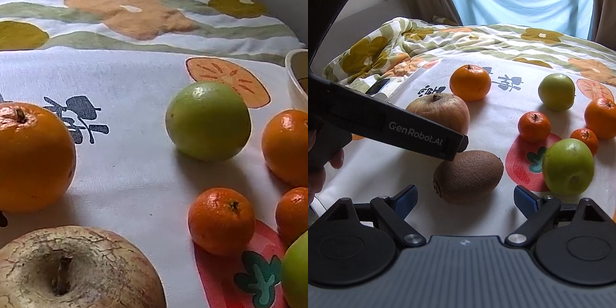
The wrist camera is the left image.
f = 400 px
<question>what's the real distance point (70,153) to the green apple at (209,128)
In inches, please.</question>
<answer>3.5 in</answer>
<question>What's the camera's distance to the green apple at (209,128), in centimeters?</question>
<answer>24.3 cm</answer>
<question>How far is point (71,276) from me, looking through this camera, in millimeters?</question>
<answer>116 mm</answer>
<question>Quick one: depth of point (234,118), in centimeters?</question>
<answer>24.9 cm</answer>
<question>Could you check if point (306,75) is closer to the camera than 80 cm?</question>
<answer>yes</answer>
